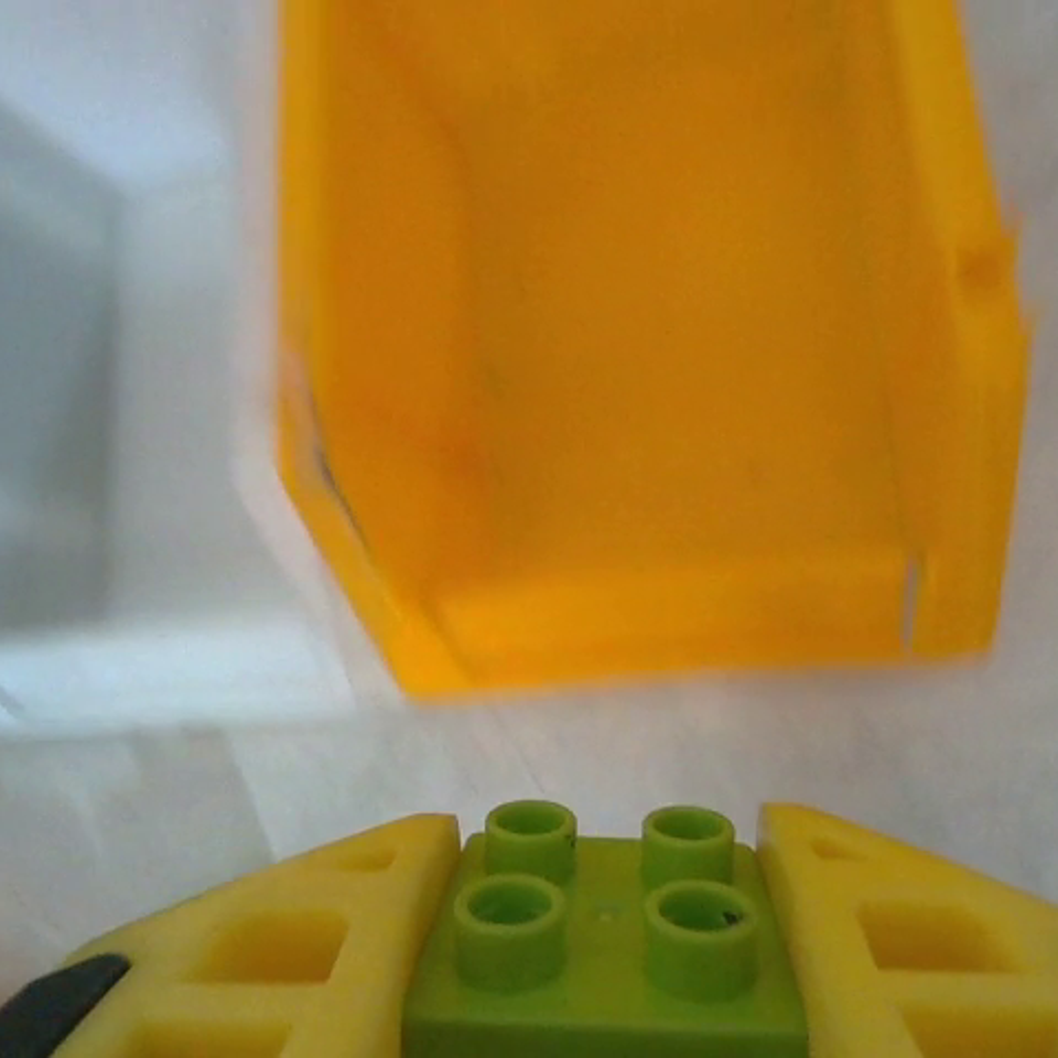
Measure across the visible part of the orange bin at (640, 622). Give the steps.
Physical size ≈ 12.2 cm
Edge pixels: (281, 349), (1026, 349)
Apparent size = 1026 − 281 = 745 px
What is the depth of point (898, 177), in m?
0.152
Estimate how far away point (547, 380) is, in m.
0.223
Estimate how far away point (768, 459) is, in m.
0.205
